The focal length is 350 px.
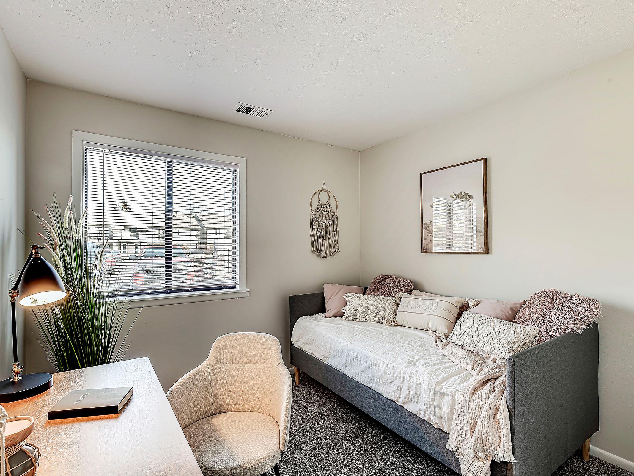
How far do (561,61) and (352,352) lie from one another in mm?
2384

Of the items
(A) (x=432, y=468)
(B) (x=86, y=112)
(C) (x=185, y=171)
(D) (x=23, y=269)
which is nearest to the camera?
(D) (x=23, y=269)

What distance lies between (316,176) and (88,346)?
2595 millimetres

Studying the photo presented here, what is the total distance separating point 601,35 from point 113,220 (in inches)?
136

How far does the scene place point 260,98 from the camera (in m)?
2.75

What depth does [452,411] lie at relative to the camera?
1.79 metres

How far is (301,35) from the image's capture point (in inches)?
76.7

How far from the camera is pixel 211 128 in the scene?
10.5 ft

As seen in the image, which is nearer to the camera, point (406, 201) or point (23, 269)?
point (23, 269)

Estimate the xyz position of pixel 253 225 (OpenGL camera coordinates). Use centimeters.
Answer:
(-62, 13, -339)

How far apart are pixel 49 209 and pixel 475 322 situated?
3.09 meters

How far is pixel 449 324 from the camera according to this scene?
2710mm

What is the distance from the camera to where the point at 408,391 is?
6.72 ft

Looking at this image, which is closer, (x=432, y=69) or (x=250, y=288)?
(x=432, y=69)

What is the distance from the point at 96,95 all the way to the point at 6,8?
96 centimetres

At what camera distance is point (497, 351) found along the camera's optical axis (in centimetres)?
213

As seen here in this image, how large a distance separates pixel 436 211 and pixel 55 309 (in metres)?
3.05

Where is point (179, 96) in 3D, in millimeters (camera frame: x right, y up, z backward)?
(-1076, 1106, -2696)

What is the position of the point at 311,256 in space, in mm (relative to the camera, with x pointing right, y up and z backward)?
(-55, -203, -3789)

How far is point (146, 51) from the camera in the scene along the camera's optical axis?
2087 millimetres

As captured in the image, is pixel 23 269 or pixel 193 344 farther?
pixel 193 344

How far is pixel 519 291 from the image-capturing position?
8.64 ft

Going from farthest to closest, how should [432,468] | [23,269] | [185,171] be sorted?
[185,171]
[432,468]
[23,269]
